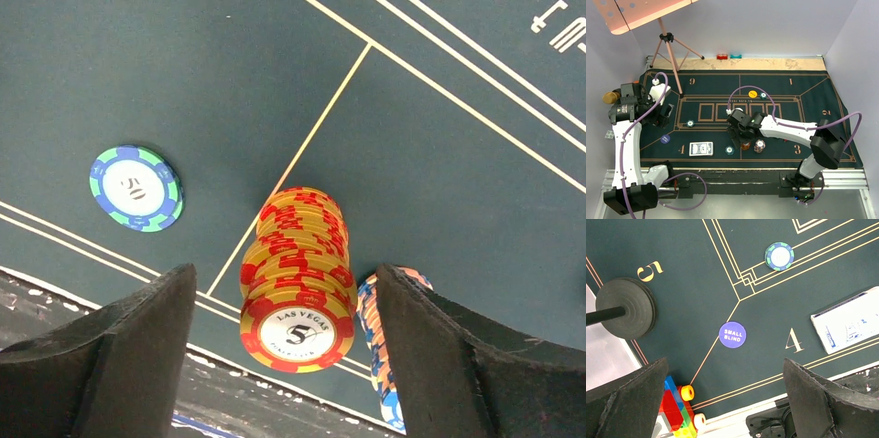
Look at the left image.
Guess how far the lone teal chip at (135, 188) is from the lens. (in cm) About 17.8 cm
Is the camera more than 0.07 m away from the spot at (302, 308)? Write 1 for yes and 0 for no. 1
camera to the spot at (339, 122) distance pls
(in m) About 0.168 m
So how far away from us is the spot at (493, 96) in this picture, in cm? About 16.1 cm
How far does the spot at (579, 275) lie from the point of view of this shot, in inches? About 8.1 in
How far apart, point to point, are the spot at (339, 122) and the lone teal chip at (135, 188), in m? About 0.095 m
